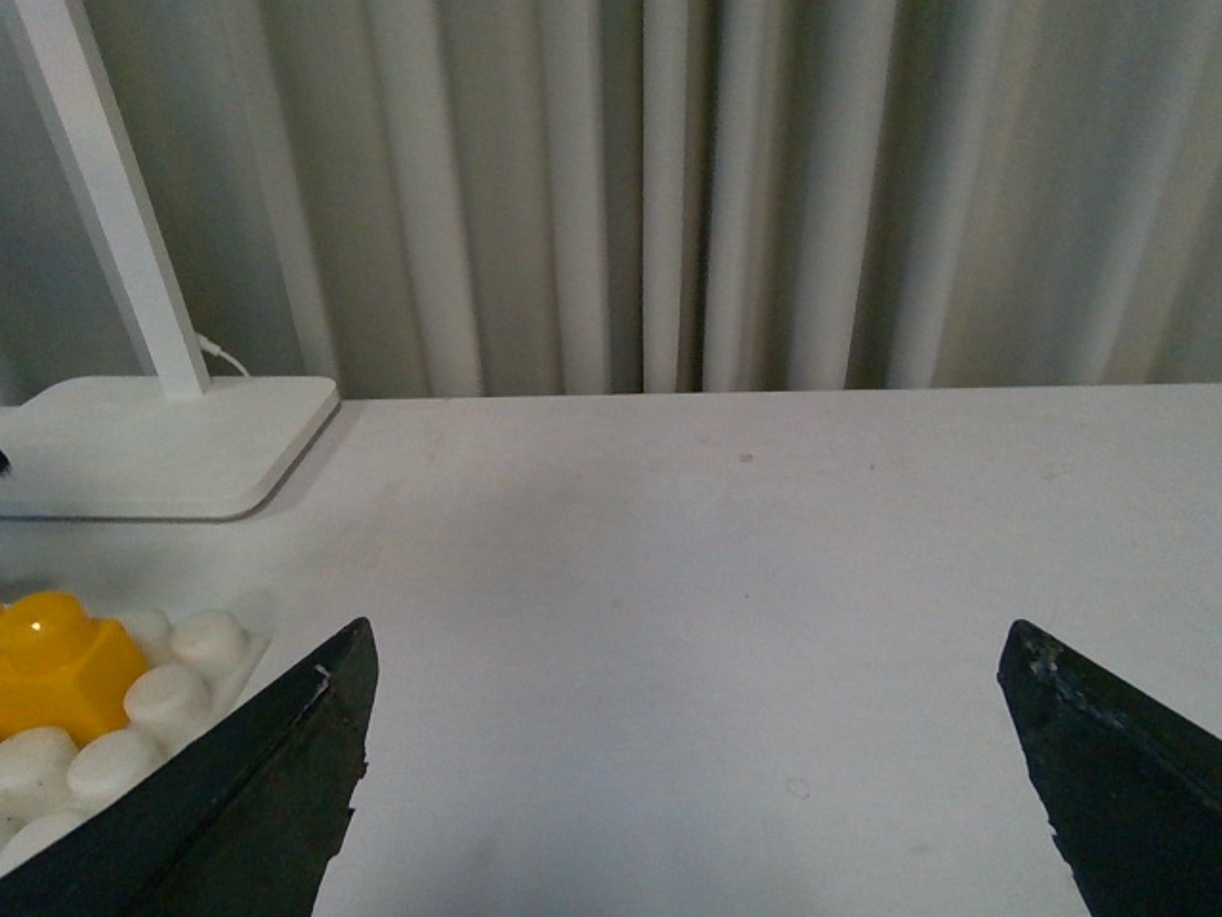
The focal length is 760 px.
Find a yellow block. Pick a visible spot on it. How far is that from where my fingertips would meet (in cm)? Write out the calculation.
Where the fingertips would meet: at (671, 638), depth ≈ 10.0 cm
Yellow block: at (69, 667), depth ≈ 25.4 cm
Ahead = object depth - fingertip depth = 25.4 - 10.0 = 15.4 cm
Right of the fingertips ≈ -19.1 cm
Down from the fingertips ≈ 4.5 cm
Distance = sqrt(ahead^2 + right^2 + down^2) = sqrt(15.4^2 + (-19.1)^2 + 4.5^2) = 24.9 cm
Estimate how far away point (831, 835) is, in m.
0.253
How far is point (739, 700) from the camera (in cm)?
30.5
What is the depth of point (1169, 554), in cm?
37.9
